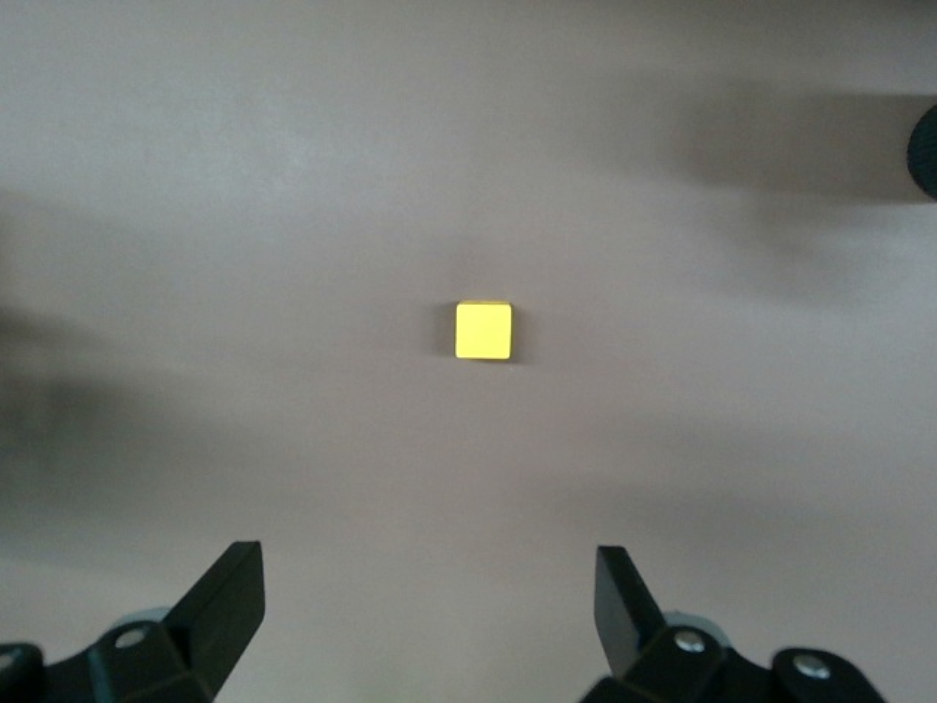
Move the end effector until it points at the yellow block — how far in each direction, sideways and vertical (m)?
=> right: 0.025 and up: 0.048
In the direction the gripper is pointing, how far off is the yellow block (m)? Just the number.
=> 0.355
